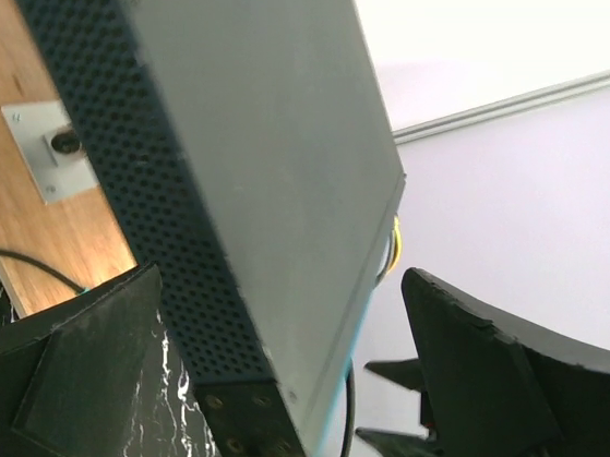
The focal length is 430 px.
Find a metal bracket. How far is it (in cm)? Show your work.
Pixel: (62, 176)
Opposite edges: (29, 103), (73, 195)
Size in pixels = sqrt((73 - 29)**2 + (195 - 103)**2) = 102 px
Actual size ~ 10.1 cm
Distance from the camera = focal length * actual size / size in pixels = 430 * 10.1 / 102 = 42.6 cm
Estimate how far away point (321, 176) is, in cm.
26.2
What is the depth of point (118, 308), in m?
0.110
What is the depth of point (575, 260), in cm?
86.2
